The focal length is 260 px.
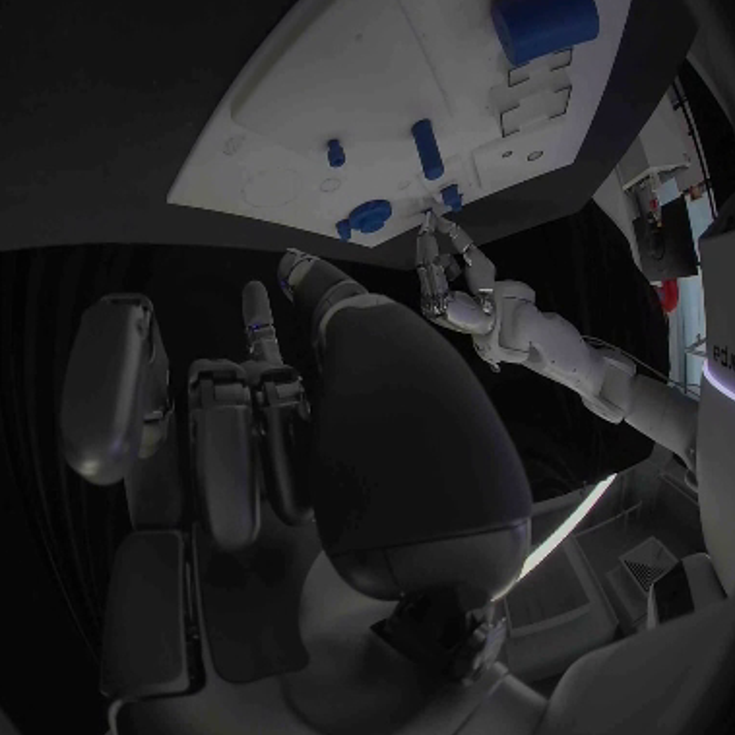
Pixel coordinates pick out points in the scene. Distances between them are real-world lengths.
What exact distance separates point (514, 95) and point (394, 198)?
194 millimetres

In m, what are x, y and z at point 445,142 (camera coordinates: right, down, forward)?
(0.085, -0.177, 0.219)

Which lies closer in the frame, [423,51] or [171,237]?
[423,51]

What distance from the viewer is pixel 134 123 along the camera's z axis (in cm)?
8.7

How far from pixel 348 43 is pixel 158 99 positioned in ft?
0.374

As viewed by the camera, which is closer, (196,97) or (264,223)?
(196,97)

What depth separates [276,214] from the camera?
0.854 ft

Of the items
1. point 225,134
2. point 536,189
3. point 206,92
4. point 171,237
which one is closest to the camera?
point 206,92

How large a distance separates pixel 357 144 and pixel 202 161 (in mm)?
122

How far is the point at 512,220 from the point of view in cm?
57.7

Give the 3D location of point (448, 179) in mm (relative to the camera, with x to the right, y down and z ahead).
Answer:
(109, -186, 289)

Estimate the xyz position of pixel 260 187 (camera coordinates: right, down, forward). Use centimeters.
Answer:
(-9.6, -13.4, 20.3)

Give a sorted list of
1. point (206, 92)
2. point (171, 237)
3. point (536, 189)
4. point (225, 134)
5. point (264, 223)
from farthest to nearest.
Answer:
point (536, 189) > point (264, 223) > point (171, 237) > point (225, 134) > point (206, 92)

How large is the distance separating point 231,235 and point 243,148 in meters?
0.151

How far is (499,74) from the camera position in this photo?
0.137 meters

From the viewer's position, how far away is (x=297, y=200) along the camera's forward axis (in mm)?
248

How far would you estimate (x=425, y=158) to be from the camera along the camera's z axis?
0.169 metres

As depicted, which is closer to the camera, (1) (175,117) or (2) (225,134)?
(1) (175,117)

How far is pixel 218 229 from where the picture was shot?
9.90 inches

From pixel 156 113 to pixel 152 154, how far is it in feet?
0.113

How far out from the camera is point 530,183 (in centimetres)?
36.5

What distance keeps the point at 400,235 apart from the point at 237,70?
42.1cm

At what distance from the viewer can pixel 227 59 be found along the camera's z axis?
3.41 inches
